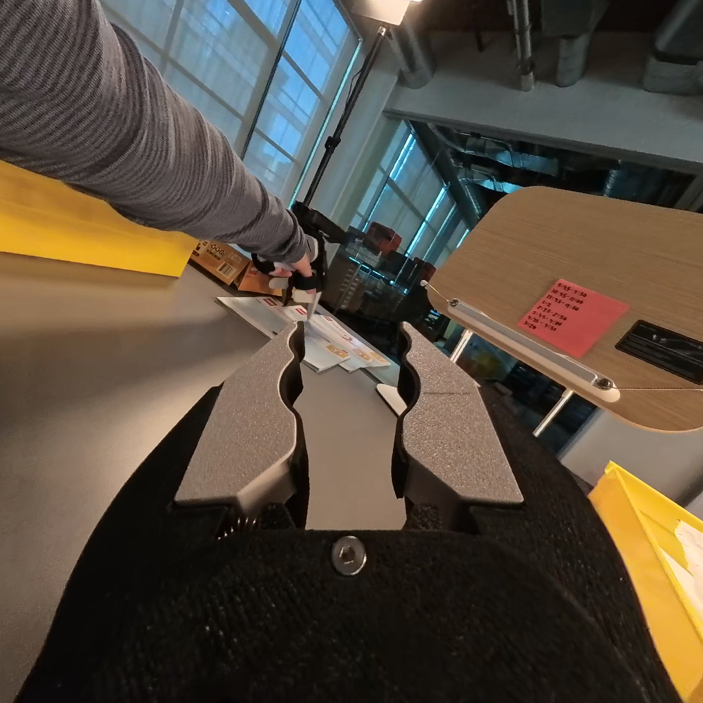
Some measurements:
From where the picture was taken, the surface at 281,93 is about 284.9 centimetres away.
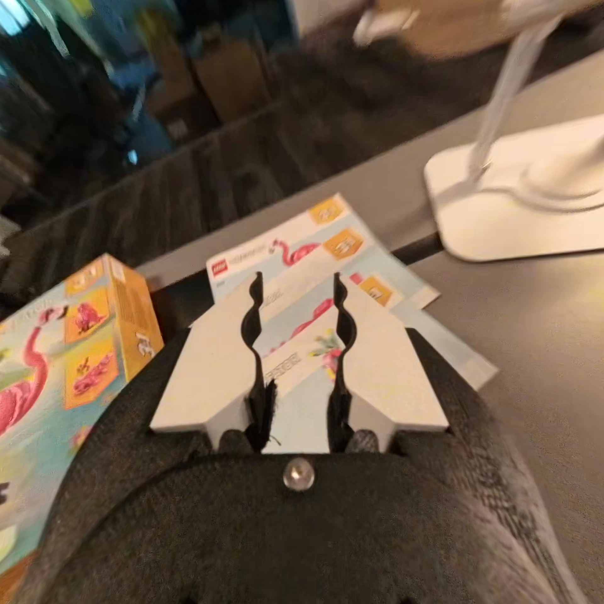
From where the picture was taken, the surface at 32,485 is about 18.3 centimetres away.
